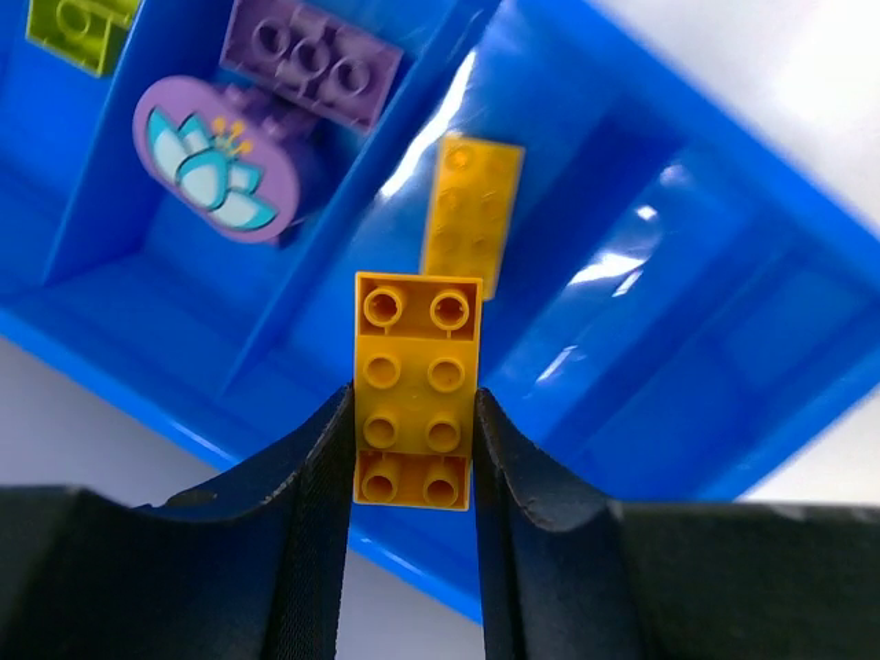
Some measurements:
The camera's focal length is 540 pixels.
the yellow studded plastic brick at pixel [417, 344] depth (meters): 0.135
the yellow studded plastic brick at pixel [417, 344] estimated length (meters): 0.057
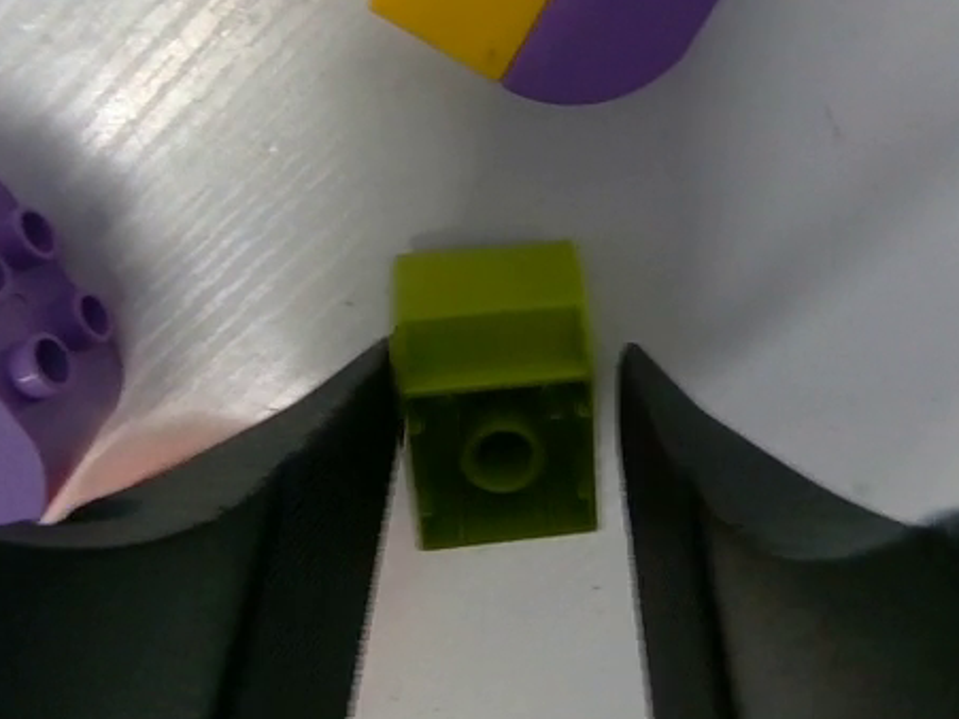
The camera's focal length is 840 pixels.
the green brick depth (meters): 0.128
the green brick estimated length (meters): 0.049
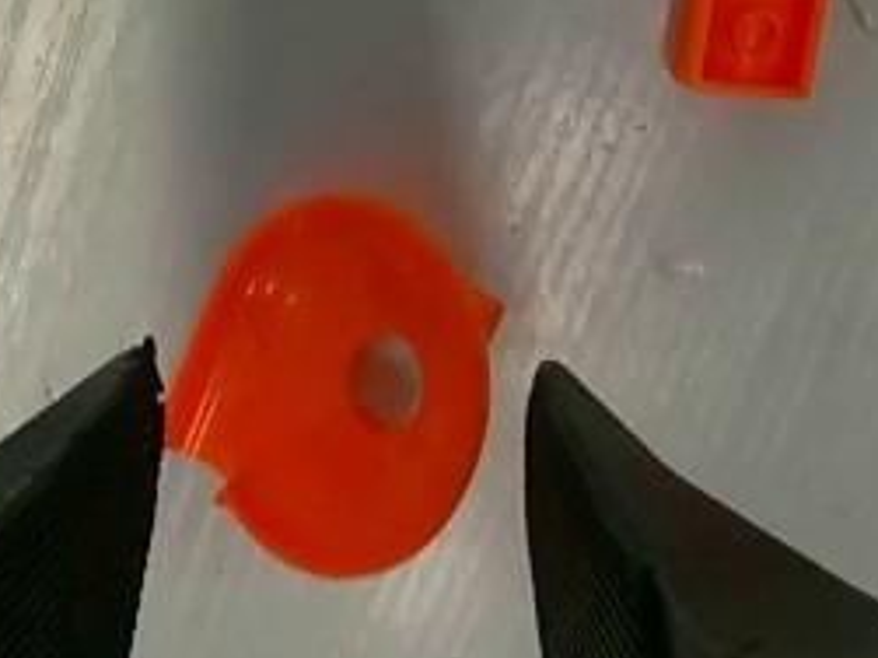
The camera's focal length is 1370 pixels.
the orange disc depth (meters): 0.179
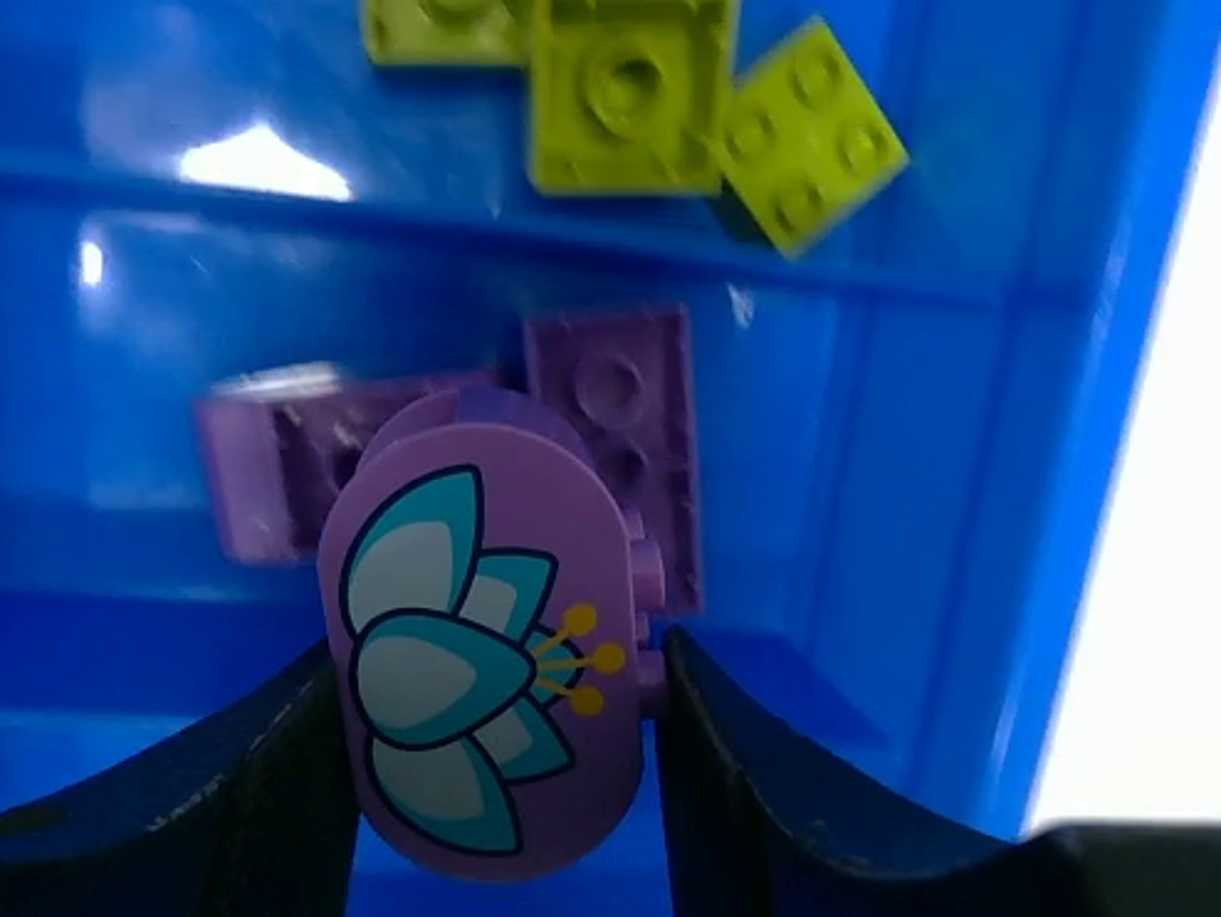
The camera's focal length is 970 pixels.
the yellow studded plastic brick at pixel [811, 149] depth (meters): 0.181
